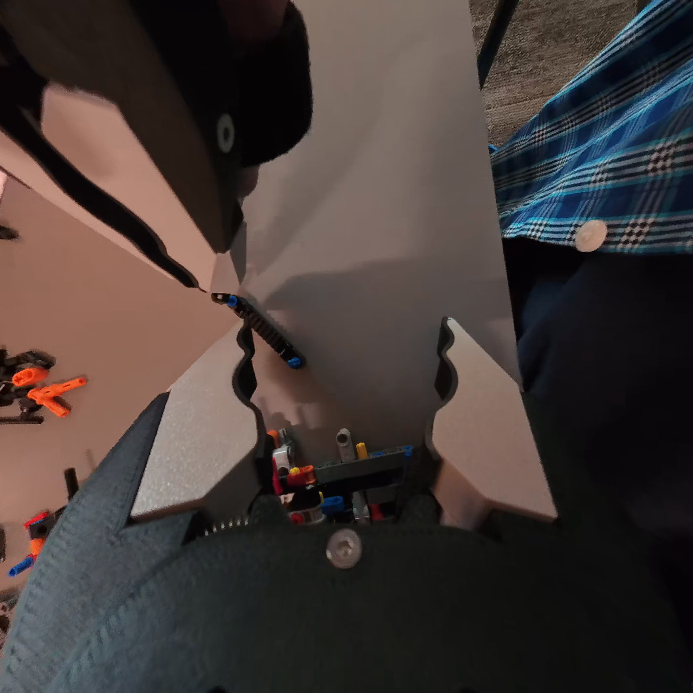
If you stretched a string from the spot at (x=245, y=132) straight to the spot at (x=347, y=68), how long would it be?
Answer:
13.4 centimeters.
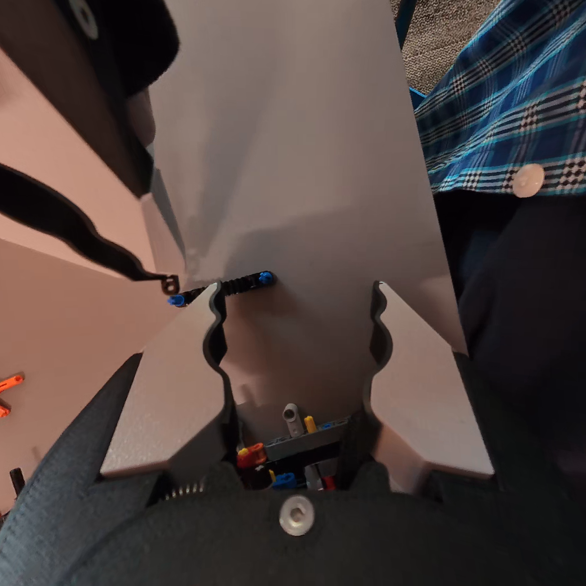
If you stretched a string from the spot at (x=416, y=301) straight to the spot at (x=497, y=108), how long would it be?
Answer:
10.1 centimeters.
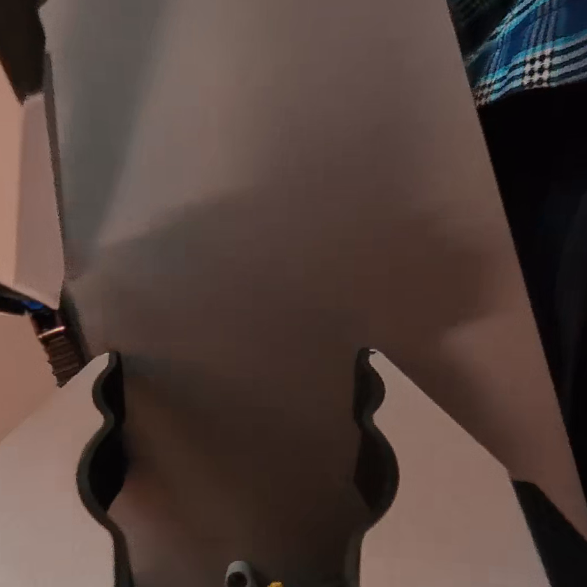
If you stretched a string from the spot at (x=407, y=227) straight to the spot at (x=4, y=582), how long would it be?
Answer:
12.9 centimeters.
